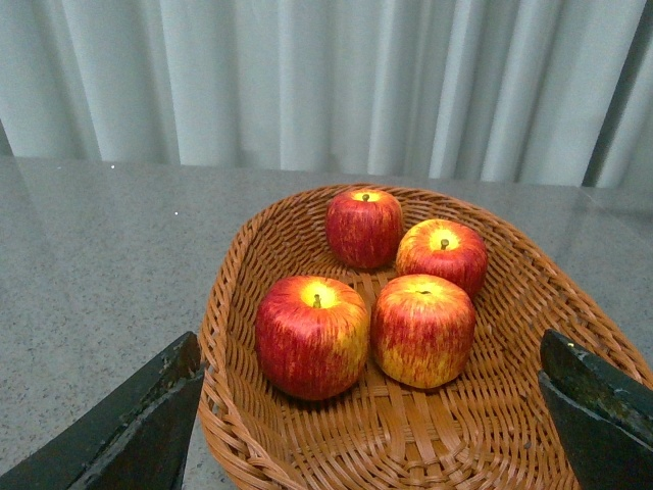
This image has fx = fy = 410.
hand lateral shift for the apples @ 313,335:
1.5 cm left
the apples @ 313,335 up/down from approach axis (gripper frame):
7.7 cm down
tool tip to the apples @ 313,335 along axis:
8.7 cm
